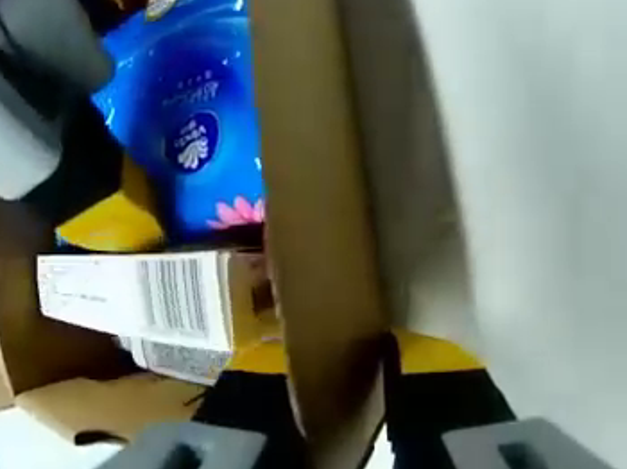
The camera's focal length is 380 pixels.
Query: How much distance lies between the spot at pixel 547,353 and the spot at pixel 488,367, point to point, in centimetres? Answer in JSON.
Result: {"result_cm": 2.5}
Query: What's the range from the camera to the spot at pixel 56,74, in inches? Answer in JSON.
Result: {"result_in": 2.6}
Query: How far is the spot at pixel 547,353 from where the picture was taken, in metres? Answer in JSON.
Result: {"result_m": 0.123}
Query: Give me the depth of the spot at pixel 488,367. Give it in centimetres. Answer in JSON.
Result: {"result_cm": 13.3}
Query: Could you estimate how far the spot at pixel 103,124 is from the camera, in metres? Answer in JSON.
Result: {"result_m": 0.089}
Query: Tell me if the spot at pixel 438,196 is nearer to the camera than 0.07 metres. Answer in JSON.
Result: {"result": false}
